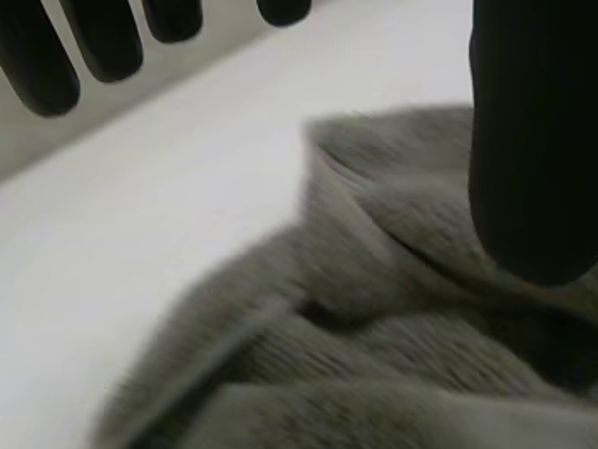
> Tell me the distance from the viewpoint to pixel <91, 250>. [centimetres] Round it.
47
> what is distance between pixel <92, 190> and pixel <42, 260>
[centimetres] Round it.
10
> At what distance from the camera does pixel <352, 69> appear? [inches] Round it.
24
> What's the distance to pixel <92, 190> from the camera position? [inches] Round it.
22
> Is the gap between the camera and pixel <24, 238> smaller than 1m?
Yes
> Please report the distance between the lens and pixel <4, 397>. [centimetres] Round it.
35
